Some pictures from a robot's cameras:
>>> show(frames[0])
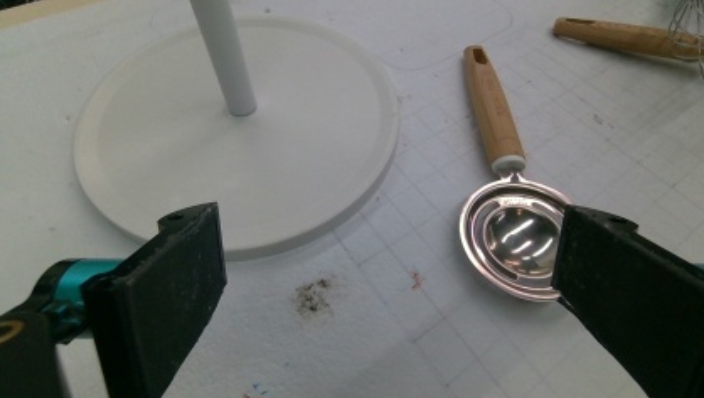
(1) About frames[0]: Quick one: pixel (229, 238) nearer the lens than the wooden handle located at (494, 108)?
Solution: yes
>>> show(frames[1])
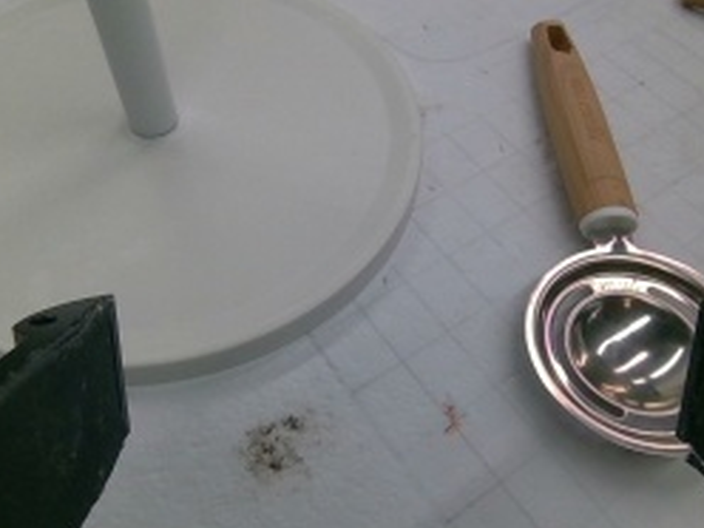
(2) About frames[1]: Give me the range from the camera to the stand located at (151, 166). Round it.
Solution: 0.23m
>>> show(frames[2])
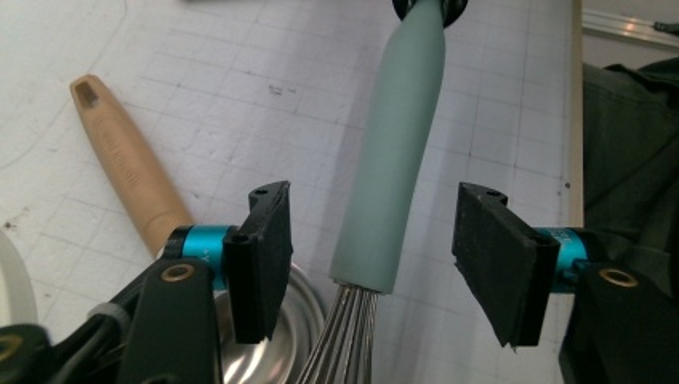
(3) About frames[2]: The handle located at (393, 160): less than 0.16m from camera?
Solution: yes
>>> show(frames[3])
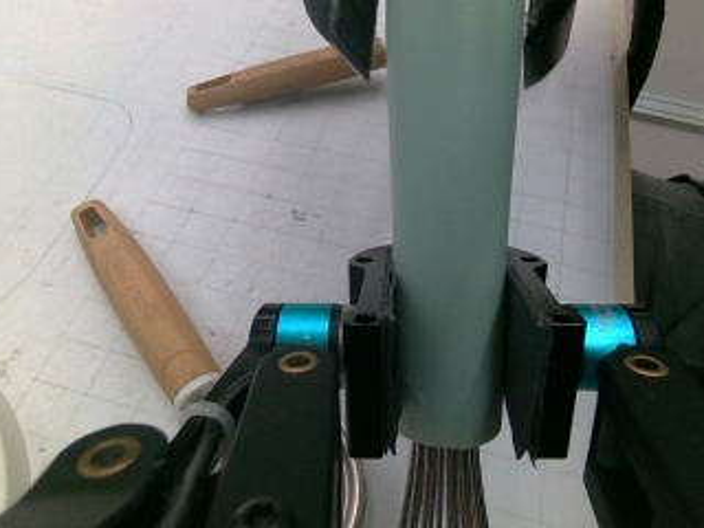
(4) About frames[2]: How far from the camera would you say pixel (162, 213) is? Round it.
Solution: 0.15m
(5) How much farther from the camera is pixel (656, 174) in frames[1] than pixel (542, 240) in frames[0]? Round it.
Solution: 0.05m
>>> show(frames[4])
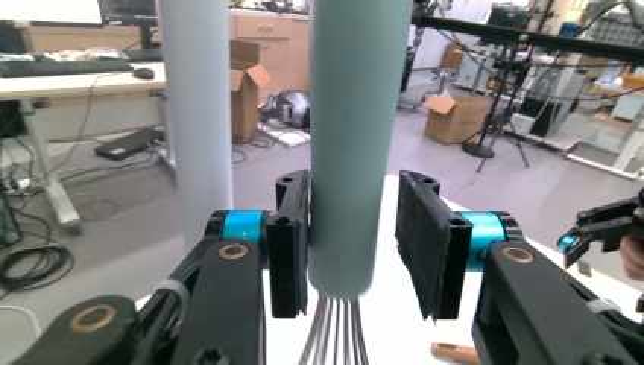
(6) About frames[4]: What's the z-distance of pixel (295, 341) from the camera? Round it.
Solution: 0.41m
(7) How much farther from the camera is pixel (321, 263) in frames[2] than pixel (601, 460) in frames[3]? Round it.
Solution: 0.09m
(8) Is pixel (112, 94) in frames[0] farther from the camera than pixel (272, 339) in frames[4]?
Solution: no
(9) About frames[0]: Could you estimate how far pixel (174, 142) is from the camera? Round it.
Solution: 0.23m
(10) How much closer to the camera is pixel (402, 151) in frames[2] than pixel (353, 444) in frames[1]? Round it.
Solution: 0.08m
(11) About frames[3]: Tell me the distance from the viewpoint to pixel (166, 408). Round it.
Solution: 0.21m
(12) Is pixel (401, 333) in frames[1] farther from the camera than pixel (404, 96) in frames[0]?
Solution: no
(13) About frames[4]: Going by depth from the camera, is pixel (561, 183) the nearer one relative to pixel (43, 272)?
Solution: no
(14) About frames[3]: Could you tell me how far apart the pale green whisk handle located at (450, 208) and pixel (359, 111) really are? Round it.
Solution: 0.23m
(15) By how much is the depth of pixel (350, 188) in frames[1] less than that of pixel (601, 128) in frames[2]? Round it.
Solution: 0.06m
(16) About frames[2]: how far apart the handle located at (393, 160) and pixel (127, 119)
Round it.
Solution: 0.14m
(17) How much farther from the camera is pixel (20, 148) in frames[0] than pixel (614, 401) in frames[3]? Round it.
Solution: 0.17m
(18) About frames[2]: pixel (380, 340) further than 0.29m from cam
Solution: no
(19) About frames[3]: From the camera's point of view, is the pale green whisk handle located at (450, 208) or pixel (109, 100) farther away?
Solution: pixel (109, 100)
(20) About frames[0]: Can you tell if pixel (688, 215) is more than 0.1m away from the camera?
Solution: yes
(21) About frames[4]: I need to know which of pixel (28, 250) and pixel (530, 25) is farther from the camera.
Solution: pixel (530, 25)
